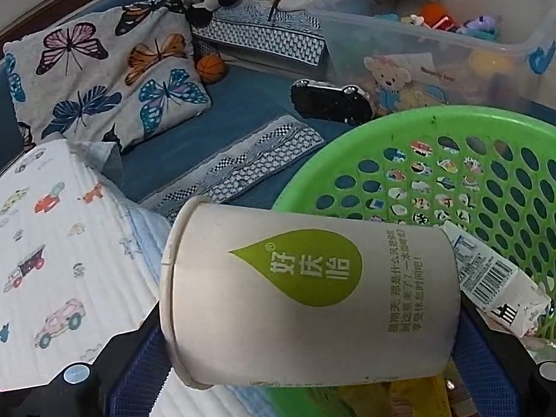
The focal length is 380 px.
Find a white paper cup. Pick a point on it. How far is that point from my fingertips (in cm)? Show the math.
Where the fingertips would meet: pixel (310, 295), depth ≈ 13.1 cm
White paper cup: pixel (305, 291), depth ≈ 9.6 cm
Forward = object depth - fingertip depth = 9.6 - 13.1 = -3.5 cm
Right of the fingertips ≈ -0.1 cm
Down from the fingertips ≈ -1.0 cm
Distance = sqrt(forward^2 + right^2 + down^2) = sqrt((-3.5)^2 + (-0.1)^2 + (-1.0)^2) = 3.6 cm
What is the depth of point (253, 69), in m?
1.076
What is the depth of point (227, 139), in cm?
85.1
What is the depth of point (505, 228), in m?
0.316
